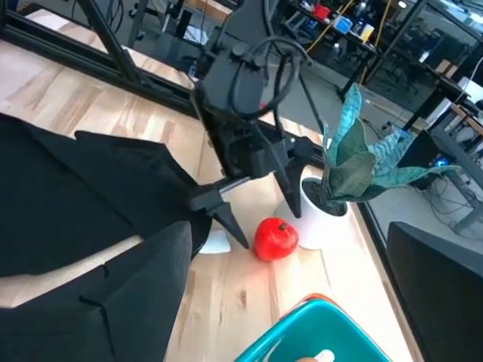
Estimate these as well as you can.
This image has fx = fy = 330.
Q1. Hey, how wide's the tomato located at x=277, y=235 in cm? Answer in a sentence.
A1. That'd be about 5.7 cm.

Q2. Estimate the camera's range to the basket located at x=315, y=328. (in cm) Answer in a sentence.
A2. It's roughly 31.8 cm from the lens.

